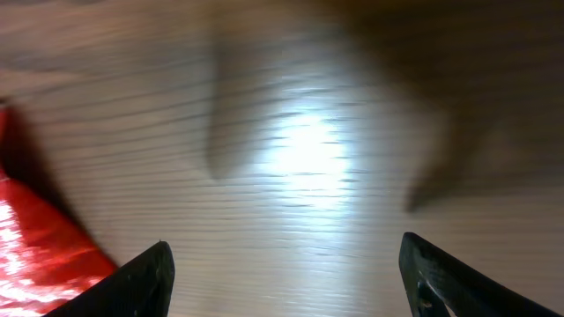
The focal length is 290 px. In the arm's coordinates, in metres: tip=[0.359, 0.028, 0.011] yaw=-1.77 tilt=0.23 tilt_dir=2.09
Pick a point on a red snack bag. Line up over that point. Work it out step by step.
Red snack bag: at (54, 262)
Spot straight below the gripper: (289, 211)
Error right in the picture ≈ -0.114 m
Error up in the picture ≈ -0.039 m
Picture right, in the arm's axes = (cos(yaw), sin(yaw)) = (cos(-1.77), sin(-1.77)) = (-0.198, -0.980)
Picture up, in the arm's axes = (-sin(yaw), cos(yaw)) = (0.980, -0.198)
Move = error right × picture right + error up × picture up = -0.114 × (-0.198, -0.980) + (-0.039) × (0.980, -0.198) = (-0.016, 0.119) m
New position = tip + move = (0.359, 0.028) + (-0.016, 0.119) = (0.343, 0.147) m
Length of the move = √((-0.016)² + 0.119²) = 0.120 m
Lined up before moving (within 0.02 m)? 0.120 ≥ 0.02, so no
